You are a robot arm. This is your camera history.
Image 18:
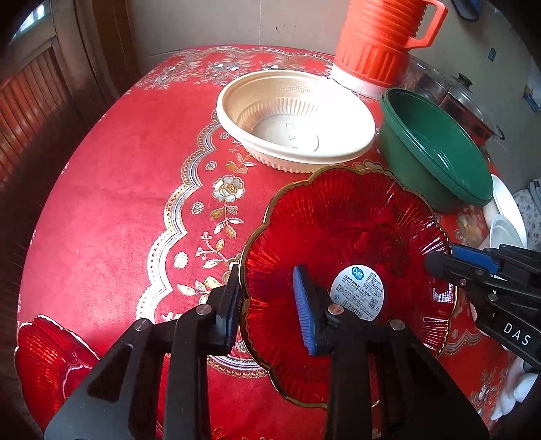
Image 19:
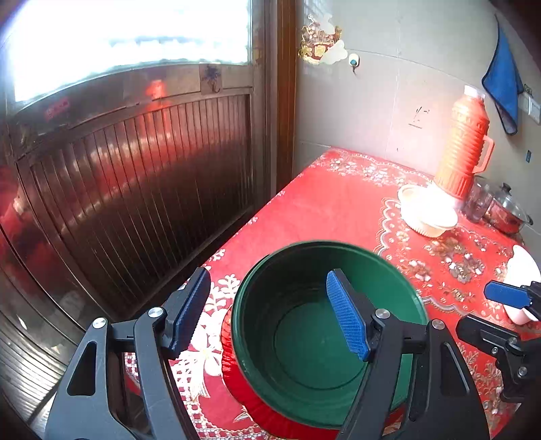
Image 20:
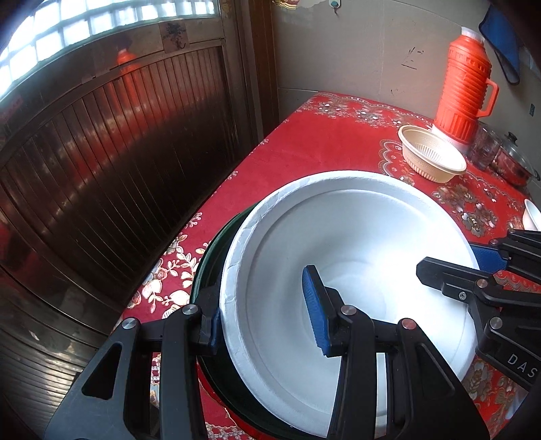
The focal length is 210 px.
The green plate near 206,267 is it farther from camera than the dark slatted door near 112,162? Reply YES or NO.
NO
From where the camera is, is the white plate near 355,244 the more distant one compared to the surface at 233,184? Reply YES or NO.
NO
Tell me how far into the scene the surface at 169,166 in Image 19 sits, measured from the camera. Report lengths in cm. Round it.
42 cm or so.
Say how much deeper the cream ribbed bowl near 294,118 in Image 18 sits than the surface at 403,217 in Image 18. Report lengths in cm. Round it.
Depth difference is 7 cm.
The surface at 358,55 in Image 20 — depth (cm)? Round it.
It's about 46 cm away.
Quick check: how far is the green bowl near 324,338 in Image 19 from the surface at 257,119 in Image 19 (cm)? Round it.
roughly 66 cm
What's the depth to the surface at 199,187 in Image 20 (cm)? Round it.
Around 57 cm.
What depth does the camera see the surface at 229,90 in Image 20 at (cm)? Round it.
Its depth is about 52 cm.
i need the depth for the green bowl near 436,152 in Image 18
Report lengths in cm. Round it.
Roughly 22 cm.
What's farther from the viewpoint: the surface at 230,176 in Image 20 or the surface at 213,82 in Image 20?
The surface at 213,82 in Image 20, I'd say.
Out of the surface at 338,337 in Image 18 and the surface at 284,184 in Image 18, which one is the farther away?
Farther: the surface at 284,184 in Image 18
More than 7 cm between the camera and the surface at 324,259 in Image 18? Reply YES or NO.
YES
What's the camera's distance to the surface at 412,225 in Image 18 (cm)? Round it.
The depth is 15 cm.
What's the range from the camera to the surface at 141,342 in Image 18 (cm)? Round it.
That's 6 cm.
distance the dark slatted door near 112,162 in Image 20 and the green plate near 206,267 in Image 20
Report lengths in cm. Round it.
Straight line: 35 cm.
